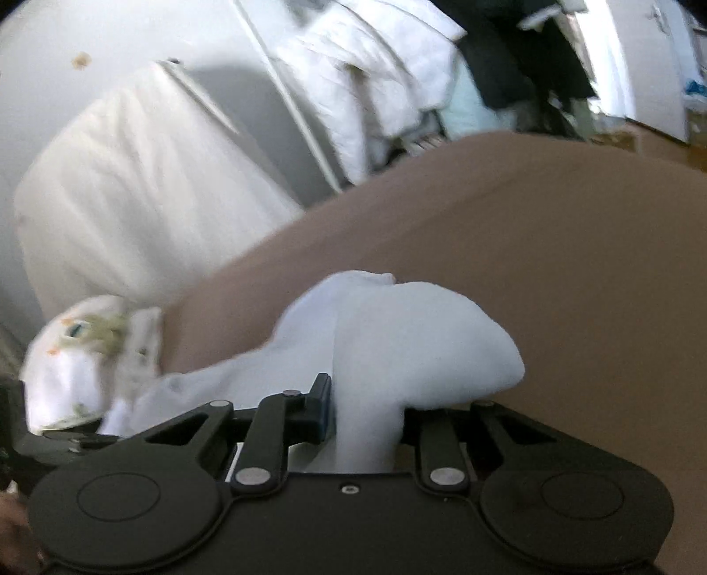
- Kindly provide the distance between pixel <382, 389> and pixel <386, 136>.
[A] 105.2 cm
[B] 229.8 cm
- [A] 105.2 cm
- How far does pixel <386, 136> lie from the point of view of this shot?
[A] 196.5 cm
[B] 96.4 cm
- [B] 96.4 cm
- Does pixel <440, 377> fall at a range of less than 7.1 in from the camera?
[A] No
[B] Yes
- [B] Yes
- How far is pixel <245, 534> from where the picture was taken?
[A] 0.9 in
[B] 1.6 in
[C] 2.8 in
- [B] 1.6 in
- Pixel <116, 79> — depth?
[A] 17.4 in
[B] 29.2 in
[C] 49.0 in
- [B] 29.2 in
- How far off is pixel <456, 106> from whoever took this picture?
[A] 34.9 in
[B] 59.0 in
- [A] 34.9 in
